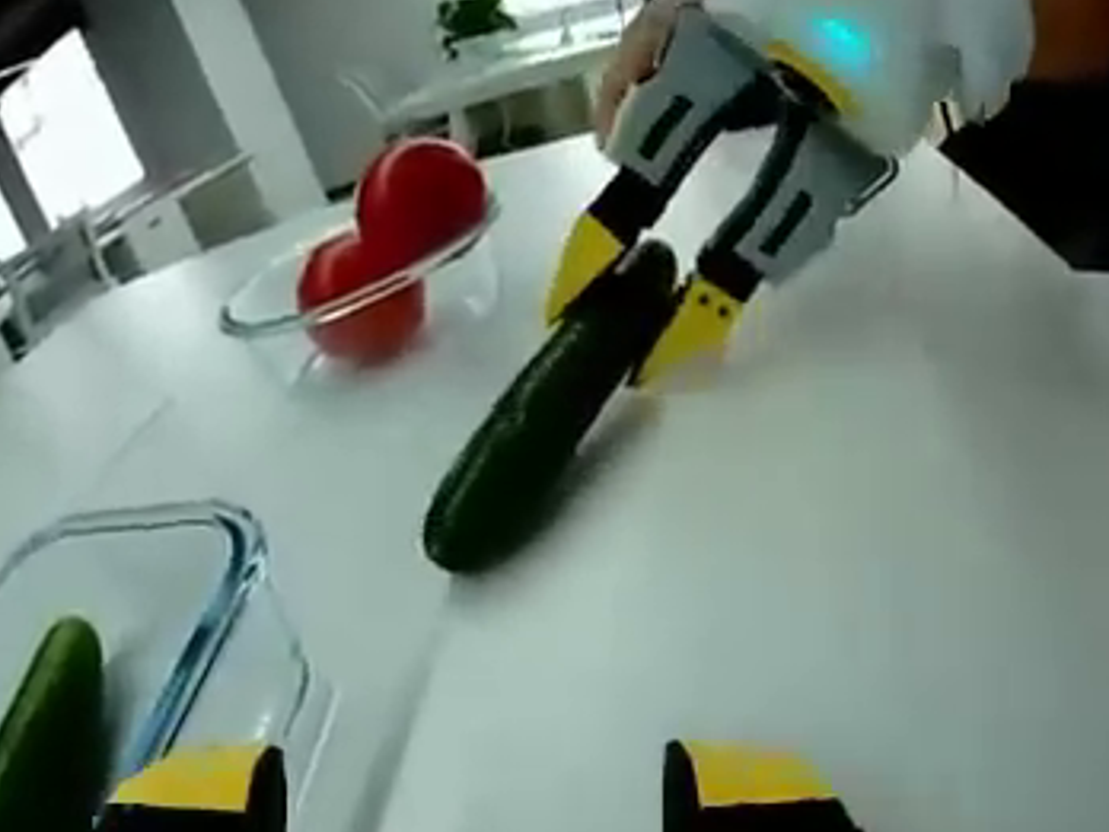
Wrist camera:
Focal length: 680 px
Edge to edge, the cucumber at column 495, row 495 spans 31 millimeters.
From where the picture was taken, the cucumber at column 495, row 495 is about 211 millimeters away.
The container at column 170, row 581 has a depth from the camera of 271 millimeters.
The tomato at column 425, row 186 lies at roughly 313 millimeters from the camera.
